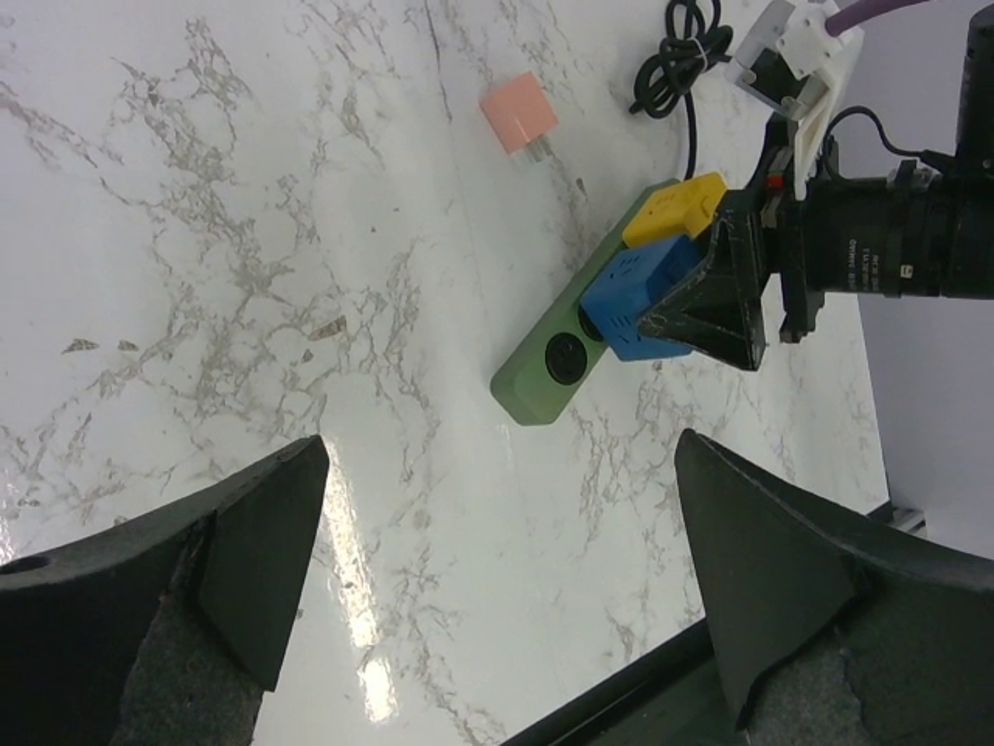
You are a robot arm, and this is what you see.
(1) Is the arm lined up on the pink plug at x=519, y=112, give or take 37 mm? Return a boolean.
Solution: false
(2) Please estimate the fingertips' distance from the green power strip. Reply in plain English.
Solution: From the end effector fingertips to the green power strip it is 279 mm.
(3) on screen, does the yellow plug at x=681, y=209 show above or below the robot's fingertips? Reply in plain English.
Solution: The yellow plug at x=681, y=209 appears above the robot's fingertips in the picture.
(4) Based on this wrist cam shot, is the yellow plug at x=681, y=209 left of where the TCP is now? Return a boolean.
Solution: false
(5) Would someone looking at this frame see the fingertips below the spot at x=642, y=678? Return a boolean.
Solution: False.
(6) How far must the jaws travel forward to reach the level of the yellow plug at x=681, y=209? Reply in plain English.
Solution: Only counting the approach direction, the yellow plug at x=681, y=209 is forward of the fingertip plane by 279 mm.
